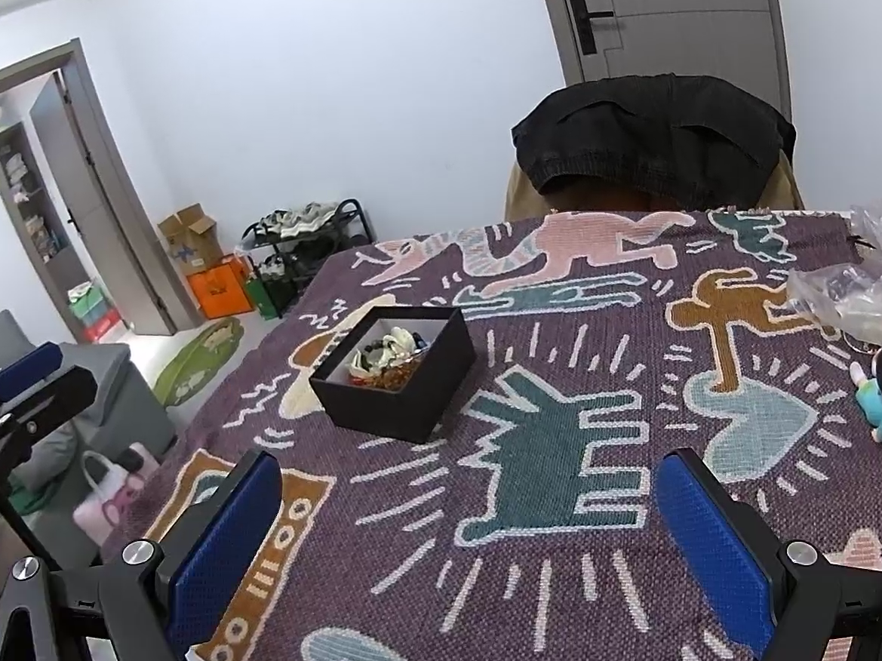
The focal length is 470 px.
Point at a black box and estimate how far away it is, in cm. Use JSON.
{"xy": [407, 415], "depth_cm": 36.3}
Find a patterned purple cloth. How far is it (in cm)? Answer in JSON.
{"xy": [487, 598], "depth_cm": 25.3}
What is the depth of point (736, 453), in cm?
28.4
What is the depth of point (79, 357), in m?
1.40
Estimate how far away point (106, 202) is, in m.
2.19
